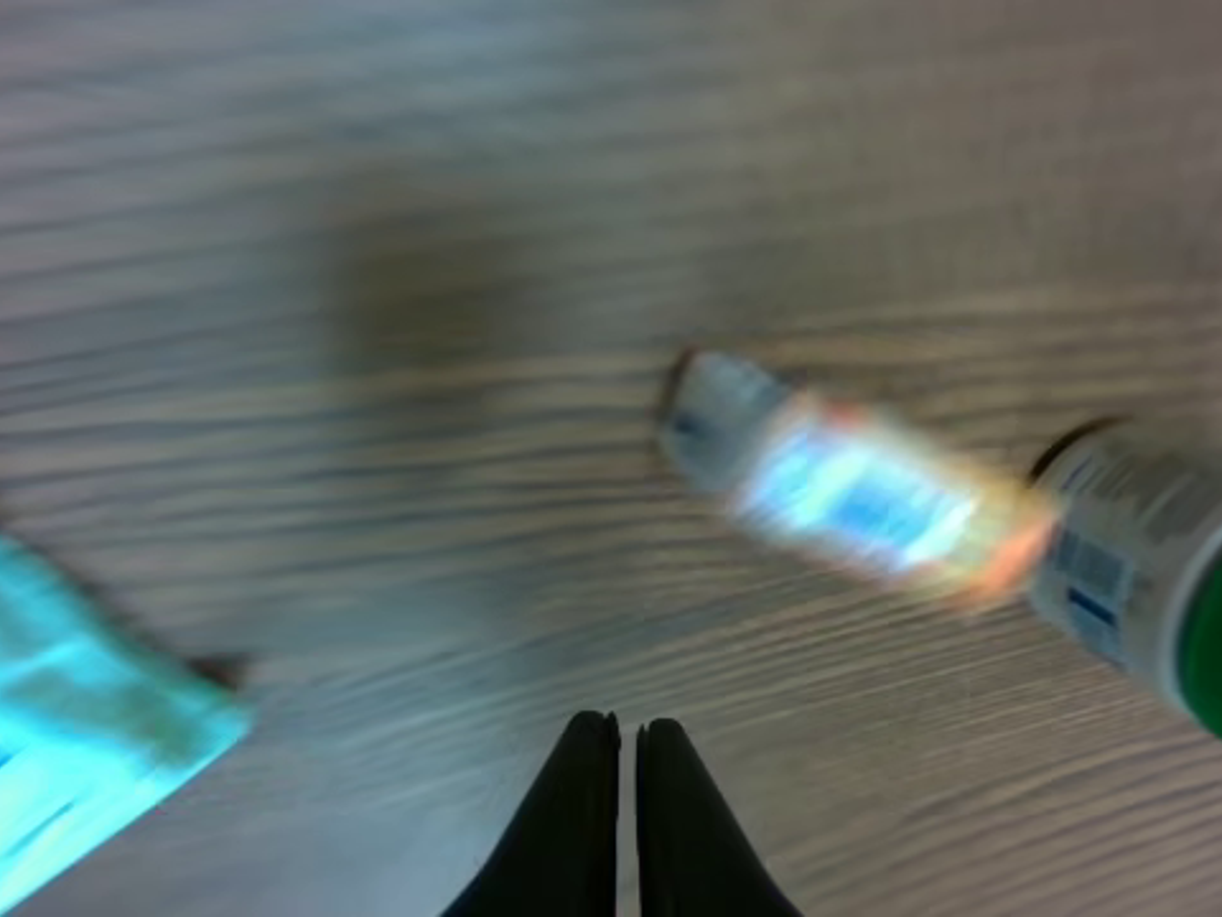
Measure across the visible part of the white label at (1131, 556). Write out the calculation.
Real size ≈ 6.0 cm
Edge pixels: (1082, 641), (1197, 445)
Size in pixels = sqrt((1197 - 1082)^2 + (641 - 445)^2) = 227 px
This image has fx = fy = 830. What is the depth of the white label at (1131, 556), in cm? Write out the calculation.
Depth = focal length * real size / size in pixels = 830 * 6.0 / 227 = 21.9 cm
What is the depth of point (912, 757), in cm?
26.8
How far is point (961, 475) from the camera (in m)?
0.19
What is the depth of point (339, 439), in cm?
19.2
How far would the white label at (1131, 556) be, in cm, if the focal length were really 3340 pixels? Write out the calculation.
Depth = focal length * real size / size in pixels = 3340 * 6.0 / 227 = 88.3 cm
